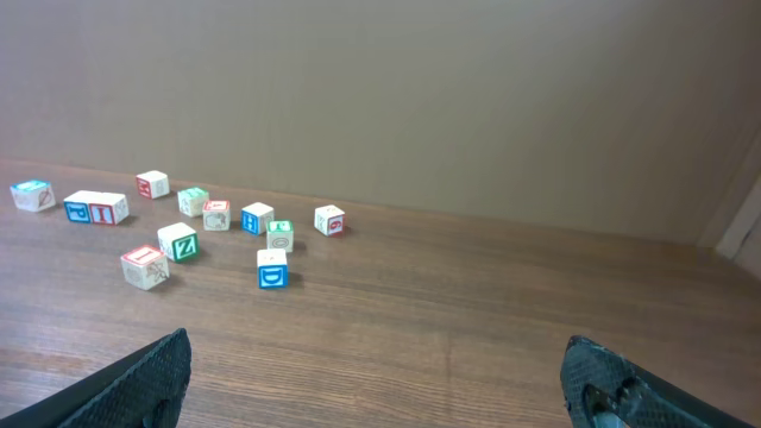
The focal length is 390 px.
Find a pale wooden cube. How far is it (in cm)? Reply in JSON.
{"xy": [32, 192], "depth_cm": 48.0}
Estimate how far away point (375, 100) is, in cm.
56.2
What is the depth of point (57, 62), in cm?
56.5
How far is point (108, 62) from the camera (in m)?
0.561
